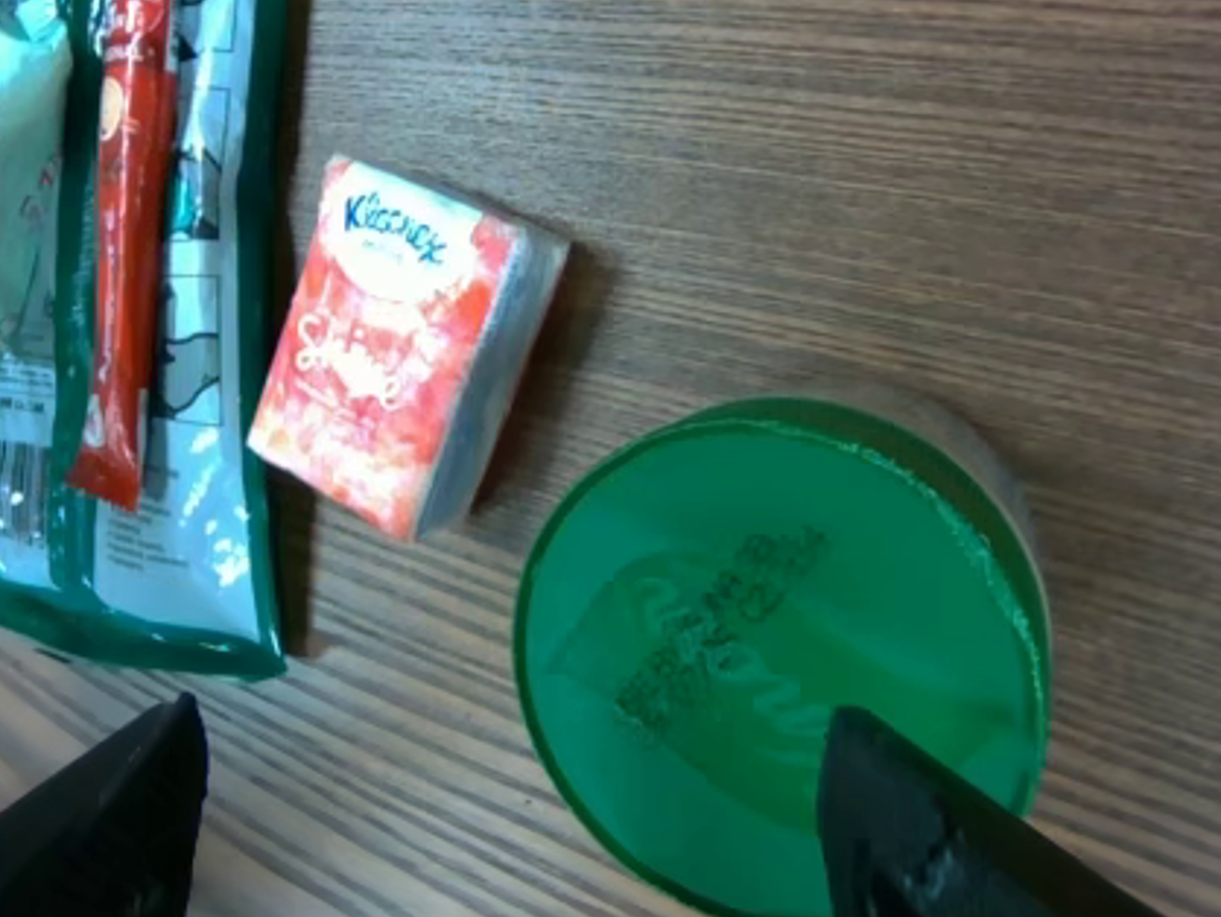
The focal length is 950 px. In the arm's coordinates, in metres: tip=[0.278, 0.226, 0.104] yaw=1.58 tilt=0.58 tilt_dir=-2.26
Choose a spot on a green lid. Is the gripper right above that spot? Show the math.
Green lid: pixel (784, 576)
Where the gripper would land: (625, 655)
Error right in the image ≈ 0.020 m
Error up in the image ≈ 0.013 m
Image right, in the arm's axes = (cos(yaw), sin(yaw)) = (cos(1.58), sin(1.58)) = (-0.009, 1.000)
Image up, in the arm's axes = (-sin(yaw), cos(yaw)) = (-1.000, -0.009)
Move = error right × image right + error up × image up = 0.020 × (-0.009, 1.000) + 0.013 × (-1.000, -0.009) = (-0.013, 0.020) m
New position = tip + move = (0.278, 0.226) + (-0.013, 0.020) = (0.265, 0.246) m
Distance to move = √((-0.013)² + 0.020²) = 0.024 m
Lined up (within 0.02 m)? 0.024 ≥ 0.02, so no
